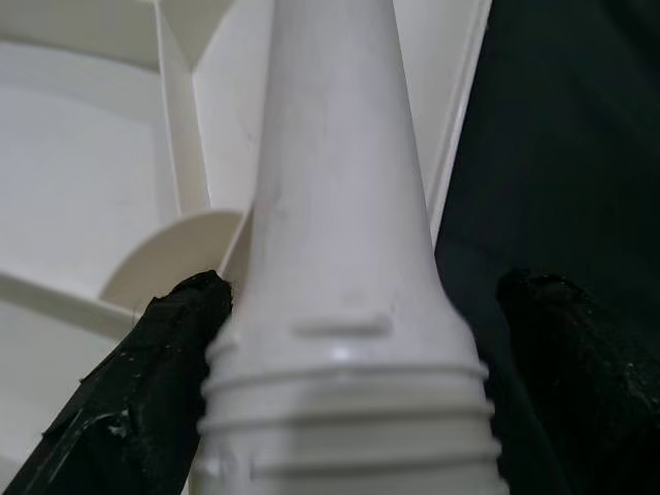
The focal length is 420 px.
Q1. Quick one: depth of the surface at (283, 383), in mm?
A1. Maybe 63mm.

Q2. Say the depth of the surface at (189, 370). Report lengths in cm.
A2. I'd estimate 7.4cm.

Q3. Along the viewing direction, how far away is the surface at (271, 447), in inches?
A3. Somewhere near 2.5in.

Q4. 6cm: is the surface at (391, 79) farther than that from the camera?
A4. yes

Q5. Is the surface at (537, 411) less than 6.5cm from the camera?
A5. no

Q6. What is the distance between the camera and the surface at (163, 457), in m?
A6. The depth is 0.065m.

